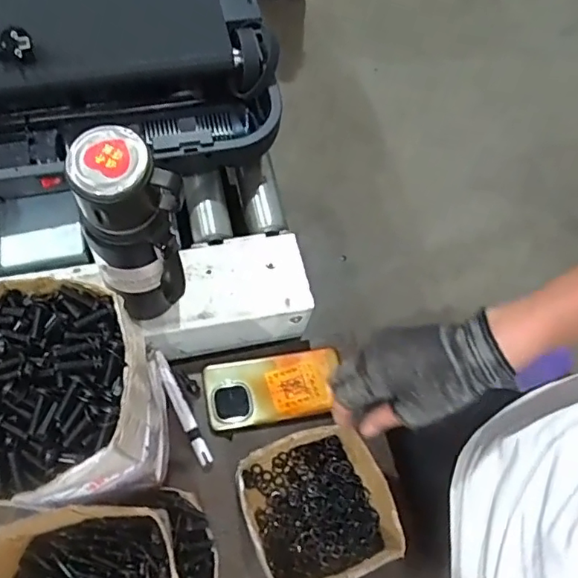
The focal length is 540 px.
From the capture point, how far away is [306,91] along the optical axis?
5.613 feet

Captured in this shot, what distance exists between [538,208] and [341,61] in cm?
75.2

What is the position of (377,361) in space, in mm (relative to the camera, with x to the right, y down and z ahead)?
(70, 59, 445)

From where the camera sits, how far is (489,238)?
5.228 feet

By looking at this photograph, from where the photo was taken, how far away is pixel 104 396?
369 millimetres

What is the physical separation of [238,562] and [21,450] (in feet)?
0.991

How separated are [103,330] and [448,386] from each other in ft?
0.876

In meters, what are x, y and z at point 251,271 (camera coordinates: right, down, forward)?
(-0.046, -0.020, 0.637)

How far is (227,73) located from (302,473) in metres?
0.489

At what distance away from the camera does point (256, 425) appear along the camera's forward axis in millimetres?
616

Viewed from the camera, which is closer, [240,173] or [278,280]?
[278,280]

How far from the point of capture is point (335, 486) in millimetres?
593

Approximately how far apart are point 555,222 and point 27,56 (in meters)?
1.451

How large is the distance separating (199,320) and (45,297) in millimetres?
205

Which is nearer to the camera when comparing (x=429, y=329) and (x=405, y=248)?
(x=429, y=329)

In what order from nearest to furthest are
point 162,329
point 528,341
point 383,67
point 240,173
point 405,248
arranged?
1. point 528,341
2. point 162,329
3. point 240,173
4. point 405,248
5. point 383,67

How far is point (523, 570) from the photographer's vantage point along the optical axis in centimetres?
39.8

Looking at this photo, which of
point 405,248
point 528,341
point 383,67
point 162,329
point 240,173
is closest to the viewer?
point 528,341

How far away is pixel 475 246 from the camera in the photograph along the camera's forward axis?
1583 mm

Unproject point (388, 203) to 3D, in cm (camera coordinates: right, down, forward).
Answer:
(28.7, -24.8, 163.2)

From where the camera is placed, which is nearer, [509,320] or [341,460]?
[509,320]

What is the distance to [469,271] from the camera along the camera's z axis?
154.9 centimetres

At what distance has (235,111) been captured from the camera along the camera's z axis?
0.707m
